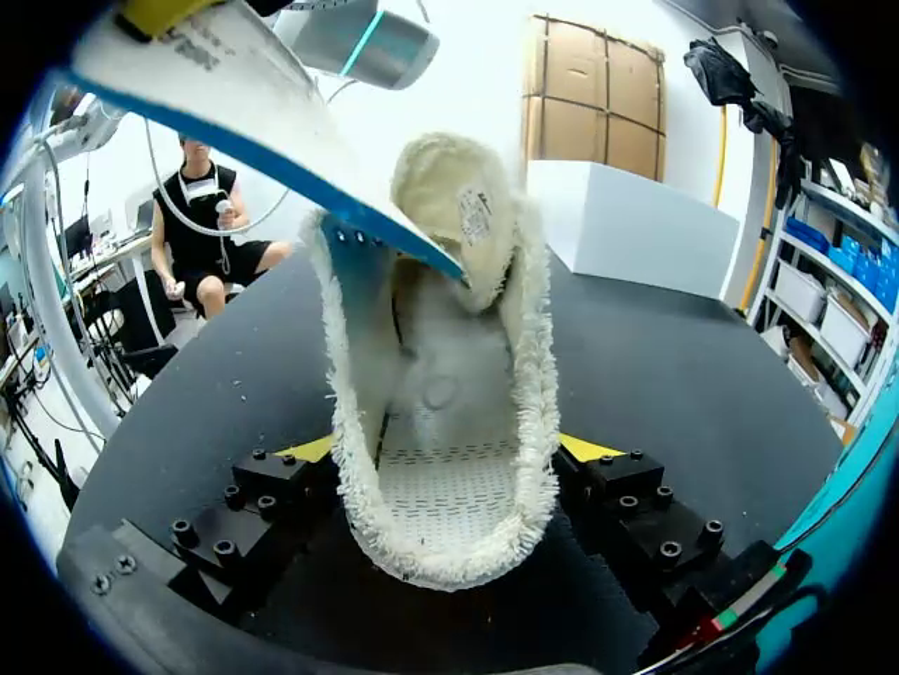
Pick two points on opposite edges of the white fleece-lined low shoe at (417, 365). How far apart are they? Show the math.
Real size ≈ 7.3 cm
Edge pixels: (328, 378), (551, 346)
Size in the image = √((551 − 328)² + (378 − 346)²) = 225 px
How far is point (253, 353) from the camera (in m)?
0.179
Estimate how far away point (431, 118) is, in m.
1.206
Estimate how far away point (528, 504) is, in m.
0.064
